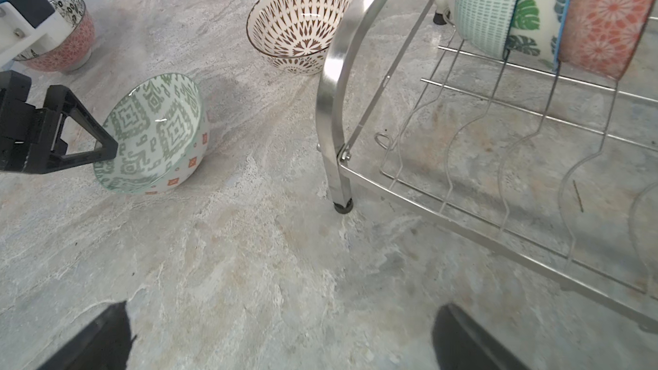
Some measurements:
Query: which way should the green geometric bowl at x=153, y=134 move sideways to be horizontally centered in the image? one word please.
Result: right
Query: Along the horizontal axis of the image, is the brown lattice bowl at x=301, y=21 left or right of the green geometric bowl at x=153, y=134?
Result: right
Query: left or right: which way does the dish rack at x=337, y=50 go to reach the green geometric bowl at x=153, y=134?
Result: left
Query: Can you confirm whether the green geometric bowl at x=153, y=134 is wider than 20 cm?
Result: no
